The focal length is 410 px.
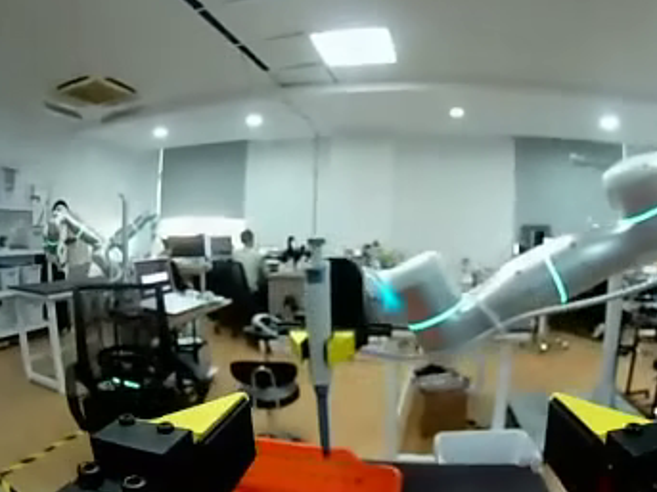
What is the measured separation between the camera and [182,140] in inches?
220.21

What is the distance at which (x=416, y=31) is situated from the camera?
2.657 m

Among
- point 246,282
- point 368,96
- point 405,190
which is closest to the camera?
point 368,96

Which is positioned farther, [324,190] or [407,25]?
[324,190]

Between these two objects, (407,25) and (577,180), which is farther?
(577,180)

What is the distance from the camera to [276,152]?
558.5cm

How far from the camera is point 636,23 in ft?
6.150

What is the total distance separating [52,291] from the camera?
2.463 meters

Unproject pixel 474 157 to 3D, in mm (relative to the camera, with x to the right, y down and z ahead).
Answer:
(1873, -1164, 4978)

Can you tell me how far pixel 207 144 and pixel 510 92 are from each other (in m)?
4.356

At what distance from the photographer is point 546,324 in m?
4.245

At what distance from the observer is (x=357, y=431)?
2.243 m

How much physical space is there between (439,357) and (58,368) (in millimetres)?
2986

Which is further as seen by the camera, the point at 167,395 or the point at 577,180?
the point at 577,180

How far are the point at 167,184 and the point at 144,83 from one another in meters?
2.740

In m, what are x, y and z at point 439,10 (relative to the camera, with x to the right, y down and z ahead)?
(0.682, -1.588, 2.321)

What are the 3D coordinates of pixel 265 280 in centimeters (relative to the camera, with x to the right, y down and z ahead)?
(-72.0, 38.7, 457.0)

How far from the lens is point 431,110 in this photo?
4142 mm

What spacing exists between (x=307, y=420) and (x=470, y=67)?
3.121m

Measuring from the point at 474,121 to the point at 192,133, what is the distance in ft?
11.938

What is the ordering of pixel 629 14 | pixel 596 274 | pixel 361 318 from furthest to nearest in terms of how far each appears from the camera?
pixel 629 14 > pixel 596 274 > pixel 361 318

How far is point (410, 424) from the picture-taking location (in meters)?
2.183

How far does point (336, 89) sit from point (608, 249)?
139.80 inches
